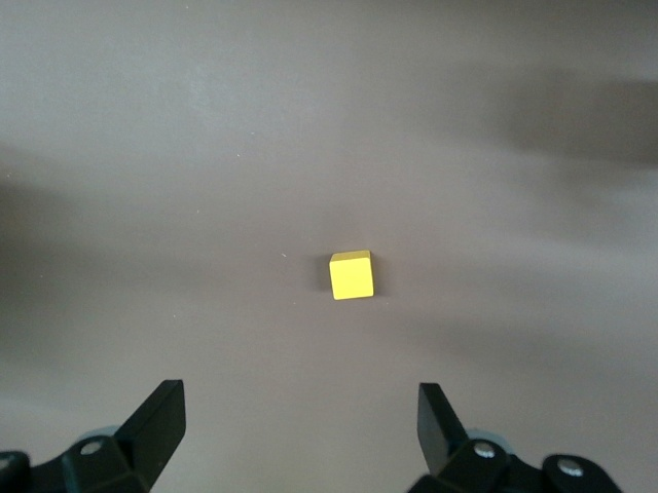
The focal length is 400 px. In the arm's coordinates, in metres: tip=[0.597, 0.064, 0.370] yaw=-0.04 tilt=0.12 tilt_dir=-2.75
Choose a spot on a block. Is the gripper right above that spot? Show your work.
Block: pixel (351, 267)
Where the gripper would land: (351, 246)
Error right in the image ~ 0.002 m
Error up in the image ~ -0.018 m
Image right, in the arm's axes = (cos(yaw), sin(yaw)) = (cos(-0.04), sin(-0.04)) = (0.999, -0.040)
Image up, in the arm's axes = (-sin(yaw), cos(yaw)) = (0.040, 0.999)
Move = error right * image right + error up * image up = 0.002 * (0.999, -0.040) + (-0.018) * (0.040, 0.999) = (0.001, -0.018) m
Target = tip + move = (0.597, 0.064) + (0.001, -0.018) = (0.598, 0.046) m
Distance to move = sqrt(0.001**2 + (-0.018)**2) = 0.018 m
Lined up (within 0.02 m)? 0.018 < 0.02, so yes
